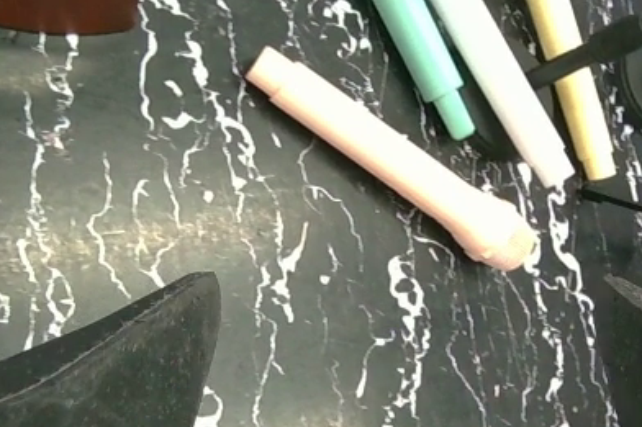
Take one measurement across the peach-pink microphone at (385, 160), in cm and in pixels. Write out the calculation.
Real size ≈ 23.3 cm
Endpoints: (251, 70), (528, 256)
Size in pixels = √((528 − 251)² + (256 − 70)²) = 334 px
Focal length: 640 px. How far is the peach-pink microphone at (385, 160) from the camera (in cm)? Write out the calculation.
Distance = focal length × real size / size in pixels = 640 × 23.3 / 334 = 44.6 cm
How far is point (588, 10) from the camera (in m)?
0.637
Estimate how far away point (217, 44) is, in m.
0.404
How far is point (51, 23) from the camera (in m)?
0.342
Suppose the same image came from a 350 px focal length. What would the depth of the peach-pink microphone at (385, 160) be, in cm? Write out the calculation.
Distance = focal length × real size / size in pixels = 350 × 23.3 / 334 = 24.4 cm
